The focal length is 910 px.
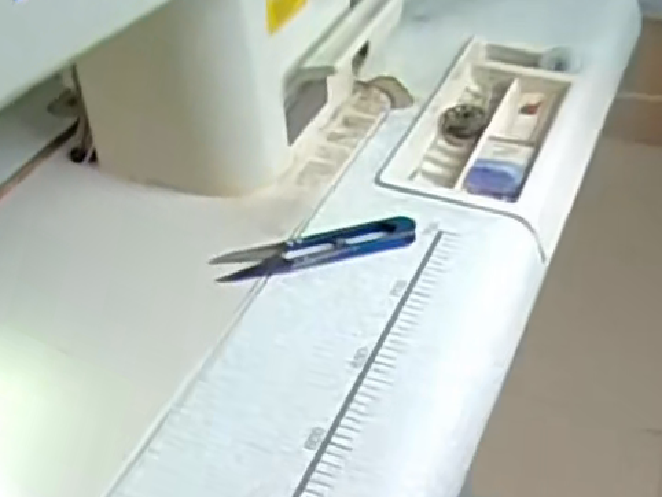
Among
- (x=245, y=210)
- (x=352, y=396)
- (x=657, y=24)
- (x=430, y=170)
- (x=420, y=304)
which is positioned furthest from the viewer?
(x=657, y=24)

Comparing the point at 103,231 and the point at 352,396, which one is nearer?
the point at 352,396

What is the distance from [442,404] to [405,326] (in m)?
0.041

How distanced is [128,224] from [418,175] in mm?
170

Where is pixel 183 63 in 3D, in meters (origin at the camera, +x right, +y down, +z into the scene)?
(-0.071, -0.089, 0.439)

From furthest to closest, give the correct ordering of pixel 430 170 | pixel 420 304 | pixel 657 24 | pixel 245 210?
pixel 657 24 > pixel 430 170 > pixel 245 210 > pixel 420 304

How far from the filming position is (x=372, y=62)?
0.592m

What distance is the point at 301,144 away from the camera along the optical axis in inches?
21.03

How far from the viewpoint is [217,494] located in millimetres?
363

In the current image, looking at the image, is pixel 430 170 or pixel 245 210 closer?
pixel 245 210

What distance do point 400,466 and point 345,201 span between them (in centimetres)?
17.4

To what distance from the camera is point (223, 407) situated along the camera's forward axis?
396 mm

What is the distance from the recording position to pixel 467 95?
60.5 centimetres

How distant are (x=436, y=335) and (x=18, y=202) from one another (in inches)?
10.08

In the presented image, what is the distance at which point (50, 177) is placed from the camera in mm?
524

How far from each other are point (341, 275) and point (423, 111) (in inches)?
6.27

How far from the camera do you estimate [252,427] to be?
38.8 cm

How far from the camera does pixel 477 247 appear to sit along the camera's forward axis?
19.00 inches

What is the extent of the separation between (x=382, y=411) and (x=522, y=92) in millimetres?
296

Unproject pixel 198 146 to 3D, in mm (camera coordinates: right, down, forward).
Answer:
(-71, -55, 488)

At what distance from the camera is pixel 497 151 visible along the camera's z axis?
55.4 cm

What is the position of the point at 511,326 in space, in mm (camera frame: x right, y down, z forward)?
(91, 39, 461)

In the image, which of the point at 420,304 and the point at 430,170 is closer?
the point at 420,304
